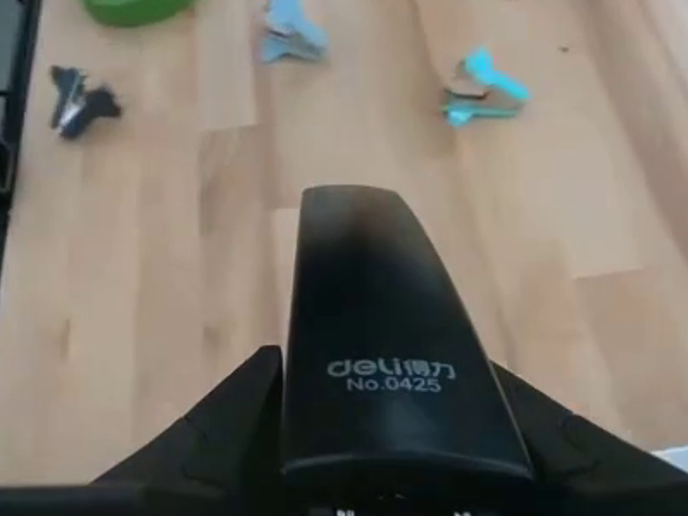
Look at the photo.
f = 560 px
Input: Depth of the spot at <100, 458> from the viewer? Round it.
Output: about 13 inches
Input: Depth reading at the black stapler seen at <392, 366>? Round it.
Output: about 3 inches
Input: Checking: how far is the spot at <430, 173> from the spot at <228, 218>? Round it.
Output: about 6 inches
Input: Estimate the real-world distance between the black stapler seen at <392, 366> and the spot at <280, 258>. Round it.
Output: about 12 inches
